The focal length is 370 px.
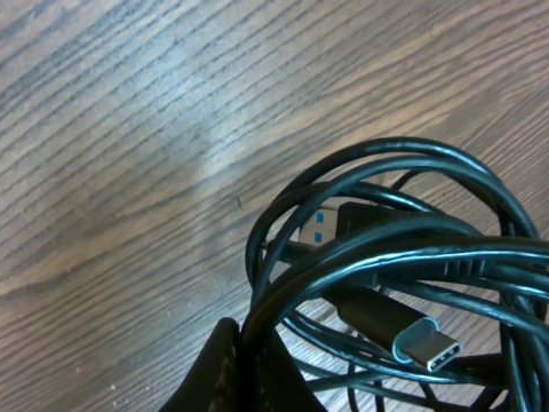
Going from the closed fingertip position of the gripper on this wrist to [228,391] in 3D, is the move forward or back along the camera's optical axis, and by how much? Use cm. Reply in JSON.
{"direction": "back", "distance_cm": 3.2}

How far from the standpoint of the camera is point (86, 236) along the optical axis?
19.5 centimetres

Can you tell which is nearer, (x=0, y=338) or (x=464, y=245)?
(x=464, y=245)

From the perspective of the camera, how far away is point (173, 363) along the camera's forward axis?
218 millimetres

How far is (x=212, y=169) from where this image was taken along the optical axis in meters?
0.210

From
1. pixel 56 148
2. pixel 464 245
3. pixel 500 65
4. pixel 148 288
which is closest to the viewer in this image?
pixel 464 245

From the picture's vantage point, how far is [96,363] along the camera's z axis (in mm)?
205

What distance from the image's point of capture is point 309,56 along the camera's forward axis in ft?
0.713

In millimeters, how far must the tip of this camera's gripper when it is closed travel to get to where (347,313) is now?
29

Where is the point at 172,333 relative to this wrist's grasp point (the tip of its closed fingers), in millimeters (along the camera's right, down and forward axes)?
(-54, 41, 121)

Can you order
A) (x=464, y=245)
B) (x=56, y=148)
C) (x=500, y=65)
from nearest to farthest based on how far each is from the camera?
(x=464, y=245) < (x=56, y=148) < (x=500, y=65)

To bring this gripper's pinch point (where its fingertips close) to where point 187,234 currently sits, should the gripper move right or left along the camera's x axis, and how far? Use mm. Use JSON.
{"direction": "left", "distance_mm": 43}

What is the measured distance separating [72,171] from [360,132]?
0.167m

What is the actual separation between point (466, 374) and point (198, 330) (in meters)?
0.148

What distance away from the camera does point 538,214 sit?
0.925ft

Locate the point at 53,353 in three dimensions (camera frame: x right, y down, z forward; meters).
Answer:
(-0.123, 0.082, 0.197)

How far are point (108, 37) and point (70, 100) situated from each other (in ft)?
0.124

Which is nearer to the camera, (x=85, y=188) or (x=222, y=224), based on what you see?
(x=85, y=188)

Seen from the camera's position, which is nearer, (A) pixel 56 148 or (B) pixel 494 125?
(A) pixel 56 148

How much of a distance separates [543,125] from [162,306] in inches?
11.25

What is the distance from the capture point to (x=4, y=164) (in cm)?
17.9

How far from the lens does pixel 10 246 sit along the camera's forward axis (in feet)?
0.605

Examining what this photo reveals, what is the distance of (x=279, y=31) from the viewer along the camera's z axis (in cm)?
21.1

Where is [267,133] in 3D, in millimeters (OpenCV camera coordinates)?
(-5, -42, 216)

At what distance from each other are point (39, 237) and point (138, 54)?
4.33 inches

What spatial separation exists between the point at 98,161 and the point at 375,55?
0.173 m

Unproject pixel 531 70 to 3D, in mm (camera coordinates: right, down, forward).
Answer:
(175, -93, 263)
